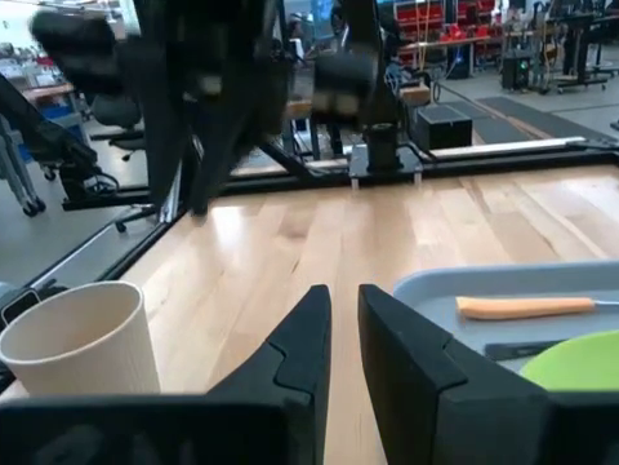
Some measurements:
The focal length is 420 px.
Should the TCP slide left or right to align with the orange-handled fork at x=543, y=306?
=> right
